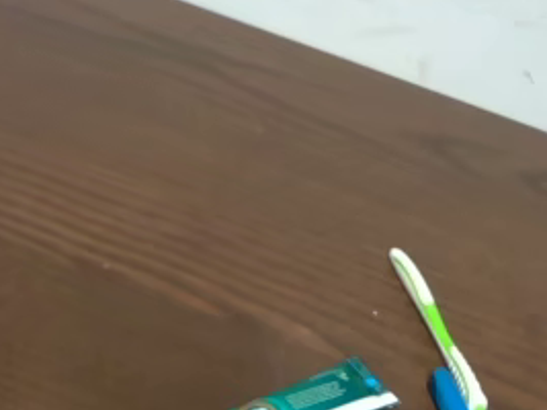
The surface at (490, 115) is at a depth of 0.58 m.
Looking at the surface at (244, 195) and the surface at (152, 259), what sits nearer the lens is the surface at (152, 259).
Measured from the camera, the surface at (82, 132) is 0.44 m away.
The surface at (54, 140) is at a depth of 0.43 m.
